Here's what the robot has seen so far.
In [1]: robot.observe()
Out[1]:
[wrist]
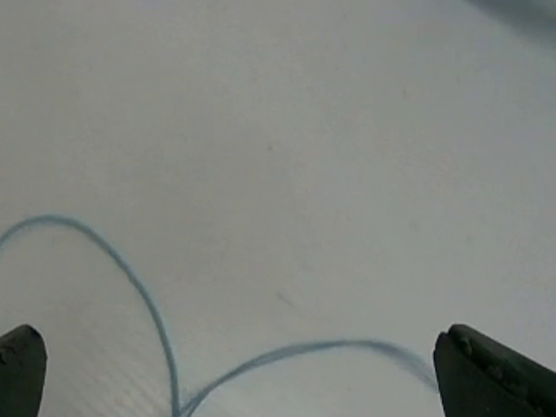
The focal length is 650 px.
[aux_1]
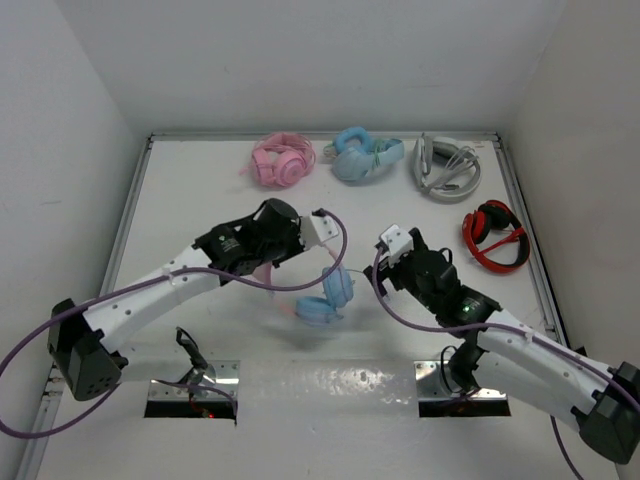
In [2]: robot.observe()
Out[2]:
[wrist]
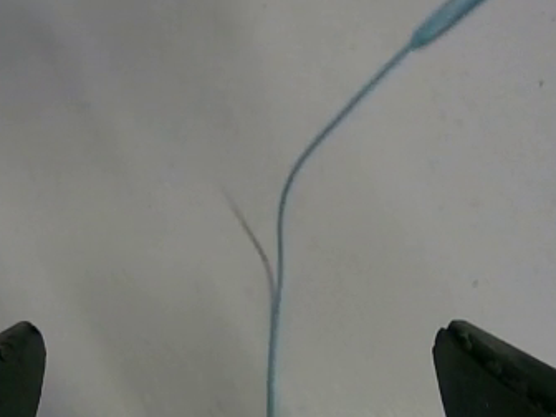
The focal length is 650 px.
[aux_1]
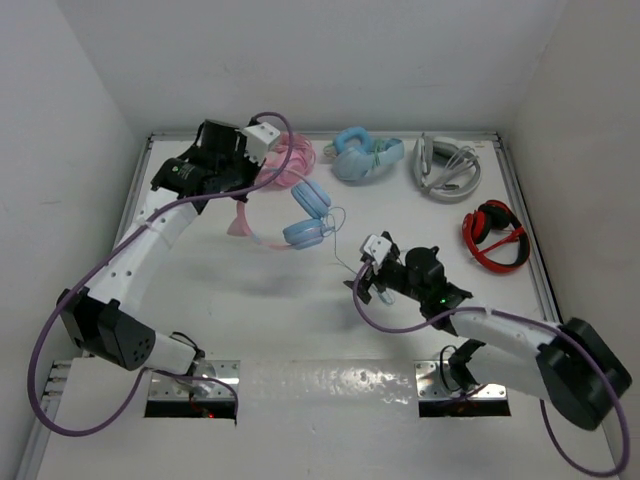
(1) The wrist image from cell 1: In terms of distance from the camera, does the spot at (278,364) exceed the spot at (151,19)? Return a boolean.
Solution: False
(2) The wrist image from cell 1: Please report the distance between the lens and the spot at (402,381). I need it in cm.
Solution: 31.6 cm.
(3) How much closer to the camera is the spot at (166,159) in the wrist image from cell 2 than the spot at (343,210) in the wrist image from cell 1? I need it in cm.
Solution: 5.4 cm.
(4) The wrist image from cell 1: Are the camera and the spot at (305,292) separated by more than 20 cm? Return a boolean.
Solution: True
